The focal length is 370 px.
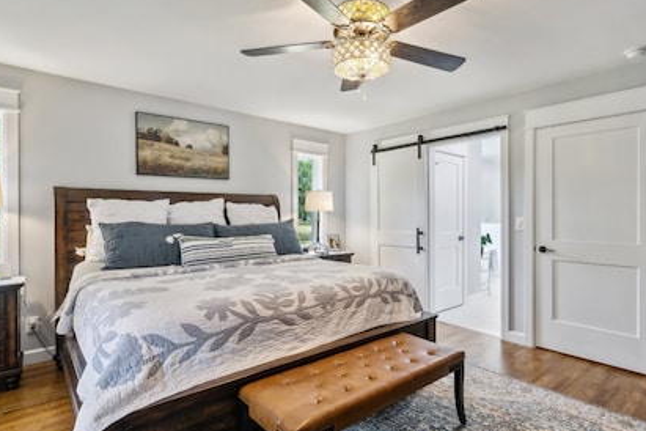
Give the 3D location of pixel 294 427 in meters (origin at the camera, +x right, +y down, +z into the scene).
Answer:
(-0.09, 0.78, 1.35)

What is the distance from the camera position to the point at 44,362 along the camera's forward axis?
3226 mm

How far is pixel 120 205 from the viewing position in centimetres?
328

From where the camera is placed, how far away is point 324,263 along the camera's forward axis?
2969 mm

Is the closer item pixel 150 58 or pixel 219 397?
pixel 219 397

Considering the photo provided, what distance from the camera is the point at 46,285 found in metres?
3.29

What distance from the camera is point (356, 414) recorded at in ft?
4.91

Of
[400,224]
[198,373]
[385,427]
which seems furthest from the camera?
[400,224]

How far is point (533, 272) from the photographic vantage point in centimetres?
320

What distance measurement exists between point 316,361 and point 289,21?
1956 mm

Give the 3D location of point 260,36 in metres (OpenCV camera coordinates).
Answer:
(-0.38, -1.15, 2.47)

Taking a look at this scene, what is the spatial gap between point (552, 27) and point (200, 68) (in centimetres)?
253

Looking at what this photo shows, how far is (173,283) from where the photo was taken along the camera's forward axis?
2259 millimetres

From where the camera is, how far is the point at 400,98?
12.0ft

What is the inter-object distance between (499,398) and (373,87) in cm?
270

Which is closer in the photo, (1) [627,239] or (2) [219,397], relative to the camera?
(2) [219,397]

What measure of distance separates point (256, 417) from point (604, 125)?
10.6 ft

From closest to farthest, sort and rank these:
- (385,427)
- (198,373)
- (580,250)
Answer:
(198,373), (385,427), (580,250)

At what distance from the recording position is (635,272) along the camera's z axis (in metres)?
2.61

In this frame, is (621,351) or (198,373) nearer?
(198,373)

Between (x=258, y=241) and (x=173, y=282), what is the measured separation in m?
0.89

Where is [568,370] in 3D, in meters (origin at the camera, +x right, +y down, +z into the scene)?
(1.94, 1.22, 2.69)

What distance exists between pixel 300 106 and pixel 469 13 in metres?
2.19
